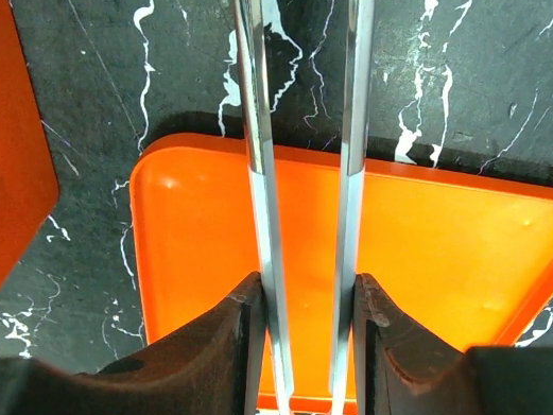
Query: Tell me which of pixel x=536, y=282 and pixel x=47, y=97 is more distant from the lens. Reply in plain English.
Result: Between pixel x=536, y=282 and pixel x=47, y=97, the object deeper in the scene is pixel x=536, y=282.
Query: Distance from pixel x=467, y=105 to pixel x=47, y=97, in inches? Reply in plain English.
Result: Taking depth into account, pixel x=47, y=97 and pixel x=467, y=105 are 5.8 inches apart.
Query: Is pixel x=61, y=55 at less than 12 inches from the camera?
Result: Yes.
